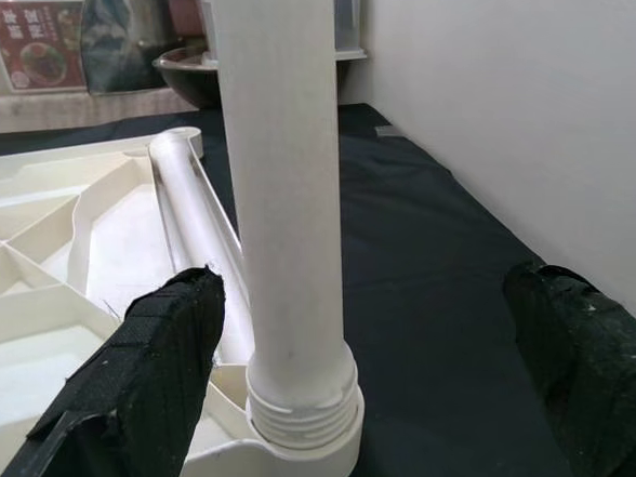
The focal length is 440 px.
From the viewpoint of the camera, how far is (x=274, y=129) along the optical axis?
5.44 inches

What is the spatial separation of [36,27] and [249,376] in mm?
1105

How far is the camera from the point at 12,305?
298 millimetres

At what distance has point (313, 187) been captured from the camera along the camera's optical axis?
0.150 meters

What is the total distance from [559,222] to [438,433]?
24.1cm

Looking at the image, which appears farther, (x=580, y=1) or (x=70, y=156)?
(x=70, y=156)

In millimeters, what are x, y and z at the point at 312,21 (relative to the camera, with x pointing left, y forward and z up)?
(2, 129, 65)

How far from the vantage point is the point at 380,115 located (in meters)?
0.724

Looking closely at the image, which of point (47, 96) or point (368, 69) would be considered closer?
point (368, 69)

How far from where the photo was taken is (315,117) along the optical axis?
0.463ft

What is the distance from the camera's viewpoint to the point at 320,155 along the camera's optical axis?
0.483ft

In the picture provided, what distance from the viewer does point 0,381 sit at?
24.9cm

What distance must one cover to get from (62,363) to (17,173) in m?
0.320

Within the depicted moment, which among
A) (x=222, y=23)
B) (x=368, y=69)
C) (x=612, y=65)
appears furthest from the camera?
(x=368, y=69)

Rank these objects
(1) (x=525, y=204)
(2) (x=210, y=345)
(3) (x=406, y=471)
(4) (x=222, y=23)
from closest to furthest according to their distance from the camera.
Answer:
(2) (x=210, y=345), (4) (x=222, y=23), (3) (x=406, y=471), (1) (x=525, y=204)

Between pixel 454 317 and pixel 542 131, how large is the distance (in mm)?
200

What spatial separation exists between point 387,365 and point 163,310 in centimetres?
20.3

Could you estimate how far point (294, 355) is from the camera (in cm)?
17.6

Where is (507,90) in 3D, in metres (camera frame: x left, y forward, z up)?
(-0.183, 0.413, 0.143)

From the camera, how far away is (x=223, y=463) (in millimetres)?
193

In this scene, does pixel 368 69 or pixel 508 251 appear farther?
pixel 368 69

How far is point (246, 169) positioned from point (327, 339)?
77mm

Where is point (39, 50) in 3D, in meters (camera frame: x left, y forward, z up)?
(0.630, 0.988, 0.427)
